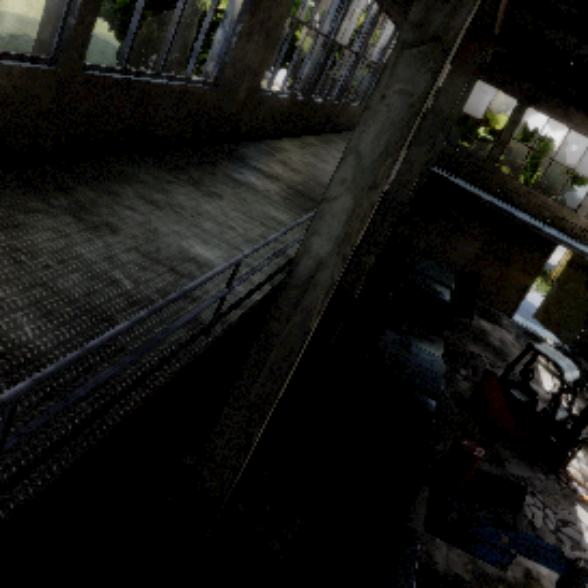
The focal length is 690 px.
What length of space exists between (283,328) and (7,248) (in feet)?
9.23

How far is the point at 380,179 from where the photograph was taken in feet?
21.3

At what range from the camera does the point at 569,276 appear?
97.2 ft

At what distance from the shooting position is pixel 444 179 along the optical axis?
25659 mm

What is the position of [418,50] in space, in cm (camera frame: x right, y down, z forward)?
(109, -206, 609)

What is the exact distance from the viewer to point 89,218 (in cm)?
622

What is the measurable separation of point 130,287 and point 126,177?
110 inches

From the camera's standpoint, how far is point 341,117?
2108 centimetres

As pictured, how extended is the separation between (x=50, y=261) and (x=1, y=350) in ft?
4.48

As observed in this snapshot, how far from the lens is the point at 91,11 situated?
21.5 feet

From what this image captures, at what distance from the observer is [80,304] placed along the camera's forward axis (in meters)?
4.73

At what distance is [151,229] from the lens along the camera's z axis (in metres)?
6.67

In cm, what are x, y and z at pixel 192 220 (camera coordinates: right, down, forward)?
(-104, -74, 746)

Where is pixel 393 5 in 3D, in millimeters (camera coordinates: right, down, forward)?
(2835, -7968, 20043)

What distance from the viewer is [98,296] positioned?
195 inches

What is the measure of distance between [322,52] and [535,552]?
11.1 meters
